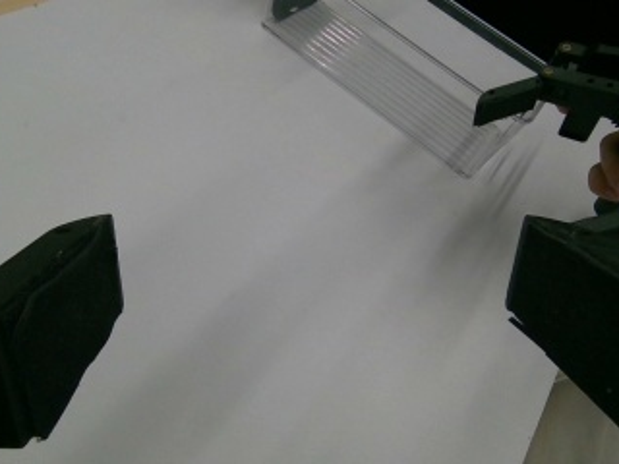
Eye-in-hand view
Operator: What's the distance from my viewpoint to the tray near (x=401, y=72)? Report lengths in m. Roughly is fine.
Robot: 0.44
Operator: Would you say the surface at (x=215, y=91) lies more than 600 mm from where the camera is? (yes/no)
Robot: no
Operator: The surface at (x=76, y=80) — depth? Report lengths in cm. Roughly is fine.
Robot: 31
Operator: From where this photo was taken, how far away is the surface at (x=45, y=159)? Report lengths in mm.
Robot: 271
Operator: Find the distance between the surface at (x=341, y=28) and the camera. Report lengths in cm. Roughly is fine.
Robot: 45
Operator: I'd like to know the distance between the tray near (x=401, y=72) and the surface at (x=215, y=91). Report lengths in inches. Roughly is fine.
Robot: 8
